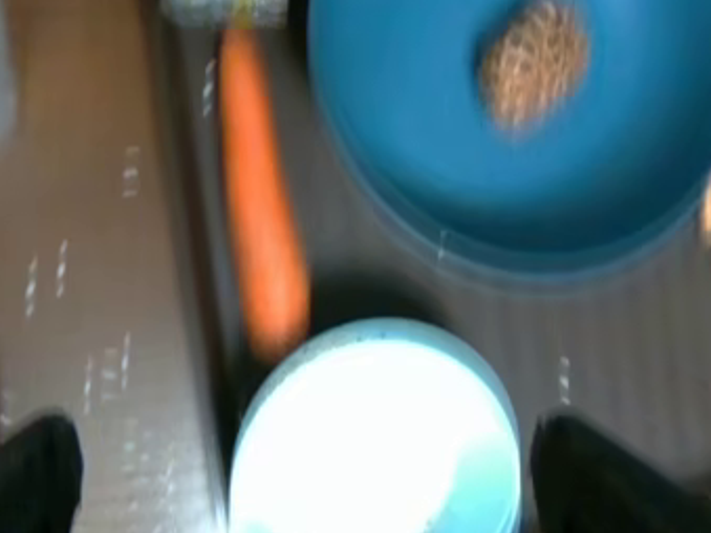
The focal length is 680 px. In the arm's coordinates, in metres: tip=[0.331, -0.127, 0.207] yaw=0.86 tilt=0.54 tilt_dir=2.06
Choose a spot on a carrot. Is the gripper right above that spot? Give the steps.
Carrot: at (267, 246)
Where the gripper would land: (205, 303)
Gap right in the image ≈ 0.023 m
Gap up in the image ≈ 0.025 m
Image right, in the arm's axes = (cos(yaw), sin(yaw)) = (cos(0.86), sin(0.86)) = (0.652, 0.758)
Image up, in the arm's axes = (-sin(yaw), cos(yaw)) = (-0.758, 0.652)
Move = gap right × image right + gap up × image up = 0.023 × (0.652, 0.758) + 0.025 × (-0.758, 0.652) = (-0.004, 0.034) m
Goal = tip + move = (0.331, -0.127) + (-0.004, 0.034) = (0.327, -0.093) m
Length of the move = √((-0.004)² + 0.034²) = 0.034 m
Lined up (within 0.02 m)? 0.034 ≥ 0.02, so no
